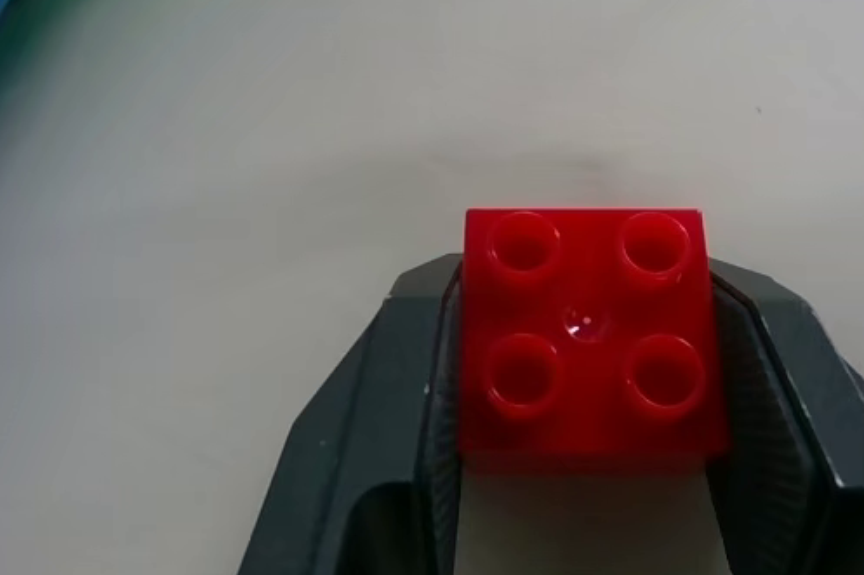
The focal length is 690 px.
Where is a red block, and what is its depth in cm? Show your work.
Position in the image: (590, 336)
Edges: (592, 209), (592, 471)
Span in pixels = 471 - 209 = 262 px
True span: about 3.3 cm
Distance from the camera = focal length * true span / span in pixels = 690 * 3.3 / 262 = 8.7 cm
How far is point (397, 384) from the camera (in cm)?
6.7
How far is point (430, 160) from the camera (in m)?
0.114
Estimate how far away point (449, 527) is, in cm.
7.2
